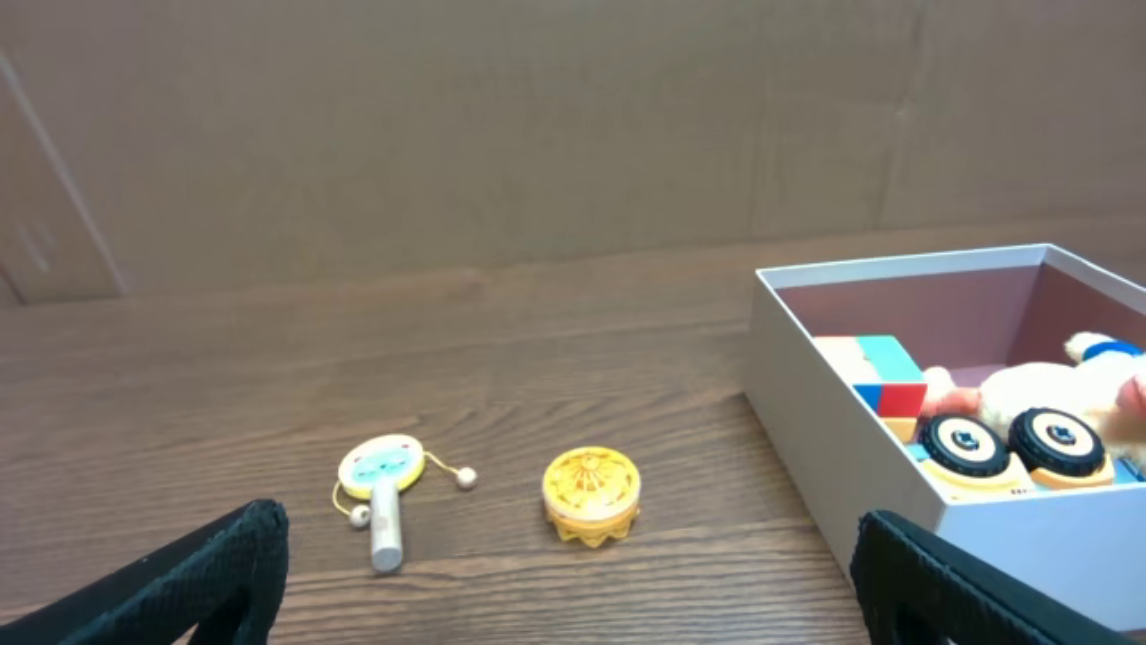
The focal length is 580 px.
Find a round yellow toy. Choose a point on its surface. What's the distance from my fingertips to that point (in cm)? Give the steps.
Where the fingertips would meet: pixel (568, 530), depth ≈ 9.5 cm
Round yellow toy: pixel (591, 482), depth ≈ 30.6 cm
Ahead = object depth - fingertip depth = 30.6 - 9.5 = 21.1 cm
Right of the fingertips ≈ 1.0 cm
Down from the fingertips ≈ 4.9 cm
Distance = √(ahead² + right² + down²) = √(21.1² + 1.0² + 4.9²) = 21.7 cm
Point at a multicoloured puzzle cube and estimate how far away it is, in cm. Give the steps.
Location: (869, 359)
Edge pixels: (847, 337), (920, 409)
Apparent size = √((920 - 847)² + (409 - 337)²) = 103 px
True size ≈ 5.7 cm
Depth = focal length × true size / apparent size = 580 × 5.7 / 103 = 32.1 cm
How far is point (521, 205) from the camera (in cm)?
59.1
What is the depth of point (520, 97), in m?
0.540
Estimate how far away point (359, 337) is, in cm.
50.1
